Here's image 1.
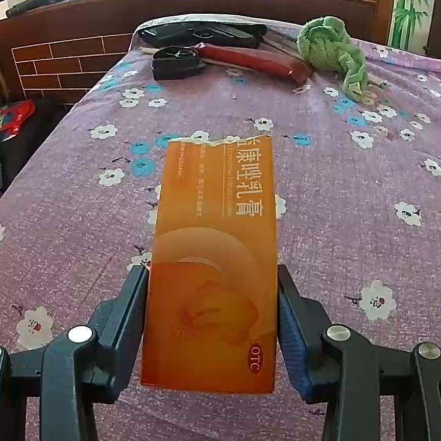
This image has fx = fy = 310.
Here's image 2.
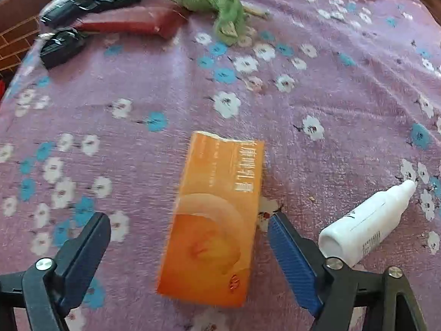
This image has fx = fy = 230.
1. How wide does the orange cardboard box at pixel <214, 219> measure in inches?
Close to 1.8 inches.
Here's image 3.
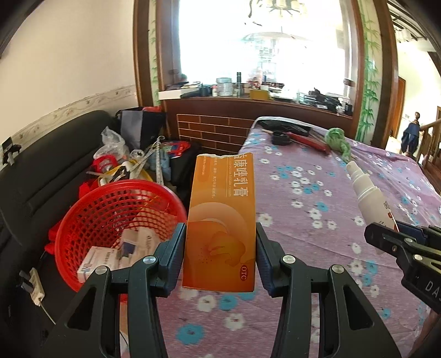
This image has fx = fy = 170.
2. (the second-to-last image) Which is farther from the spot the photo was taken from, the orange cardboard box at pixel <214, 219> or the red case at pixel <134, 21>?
The red case is further.
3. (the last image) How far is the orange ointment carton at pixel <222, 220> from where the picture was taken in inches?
I'd estimate 4.2 inches.
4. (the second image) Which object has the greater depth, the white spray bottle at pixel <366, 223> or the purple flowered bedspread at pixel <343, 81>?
I'd go with the purple flowered bedspread.
